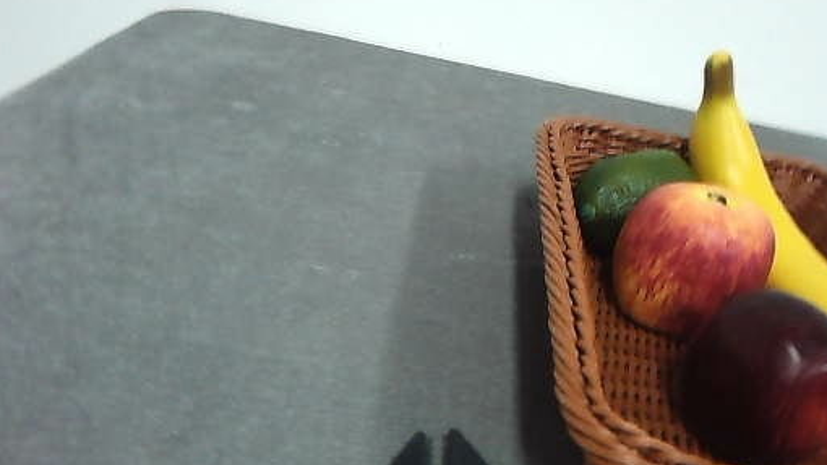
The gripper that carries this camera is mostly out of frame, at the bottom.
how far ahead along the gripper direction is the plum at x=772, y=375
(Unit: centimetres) 13 cm
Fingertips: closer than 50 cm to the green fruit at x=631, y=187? yep
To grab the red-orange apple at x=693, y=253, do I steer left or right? right
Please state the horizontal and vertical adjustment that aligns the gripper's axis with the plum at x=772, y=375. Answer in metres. 0.12 m to the right; 0.06 m down
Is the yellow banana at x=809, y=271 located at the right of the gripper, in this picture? yep
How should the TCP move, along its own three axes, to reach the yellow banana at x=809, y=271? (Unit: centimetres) 18 cm to the right; 5 cm down; 23 cm forward
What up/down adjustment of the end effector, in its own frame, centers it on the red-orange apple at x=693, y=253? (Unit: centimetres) 3 cm down
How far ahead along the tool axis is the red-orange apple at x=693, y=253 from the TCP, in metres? 0.20 m
